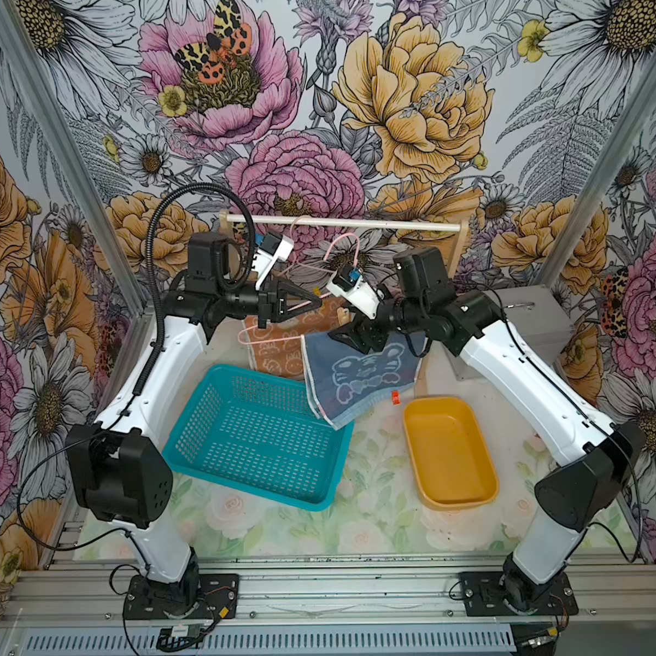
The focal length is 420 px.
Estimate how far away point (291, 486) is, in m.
0.889
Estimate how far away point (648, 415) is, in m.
0.852
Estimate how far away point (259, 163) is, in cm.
95.4
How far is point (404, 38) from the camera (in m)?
0.777
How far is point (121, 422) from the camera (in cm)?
46.9
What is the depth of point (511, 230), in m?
1.095
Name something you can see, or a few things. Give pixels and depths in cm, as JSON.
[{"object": "yellow plastic tray", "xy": [451, 457], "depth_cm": 92.3}]
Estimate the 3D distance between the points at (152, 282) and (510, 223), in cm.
91.2
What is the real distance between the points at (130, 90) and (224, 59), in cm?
20.5
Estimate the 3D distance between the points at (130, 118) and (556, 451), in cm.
98.3
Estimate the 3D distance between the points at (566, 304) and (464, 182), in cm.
44.6
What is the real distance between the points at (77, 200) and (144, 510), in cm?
80.9
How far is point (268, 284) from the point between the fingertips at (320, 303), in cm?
9.3
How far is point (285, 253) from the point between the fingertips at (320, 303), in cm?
10.2
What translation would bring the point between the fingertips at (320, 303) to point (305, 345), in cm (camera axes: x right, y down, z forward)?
-2.7, 7.2, 7.6
